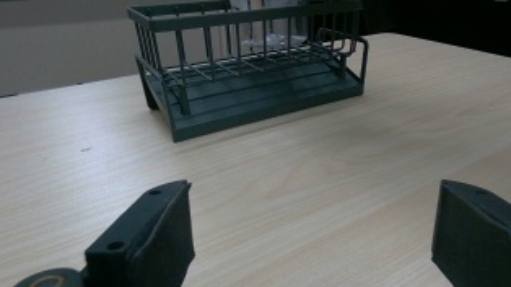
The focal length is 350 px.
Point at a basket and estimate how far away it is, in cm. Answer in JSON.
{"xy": [254, 57], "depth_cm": 42.7}
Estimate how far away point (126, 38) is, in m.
1.649
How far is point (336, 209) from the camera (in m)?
0.250
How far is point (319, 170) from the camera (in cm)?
29.4
